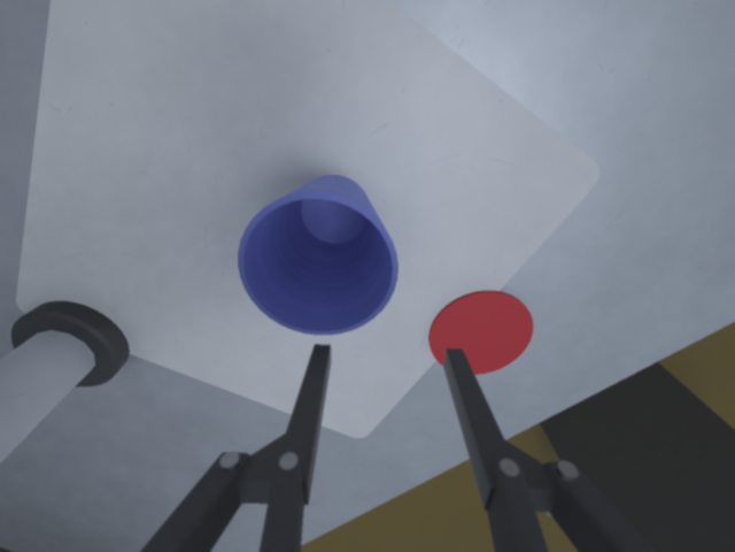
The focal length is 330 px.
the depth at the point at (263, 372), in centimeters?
33.8
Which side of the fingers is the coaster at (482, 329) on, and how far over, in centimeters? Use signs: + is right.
10.0
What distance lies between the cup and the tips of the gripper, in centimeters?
12.7
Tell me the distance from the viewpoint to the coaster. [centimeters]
31.0
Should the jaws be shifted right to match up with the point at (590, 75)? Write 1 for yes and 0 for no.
1
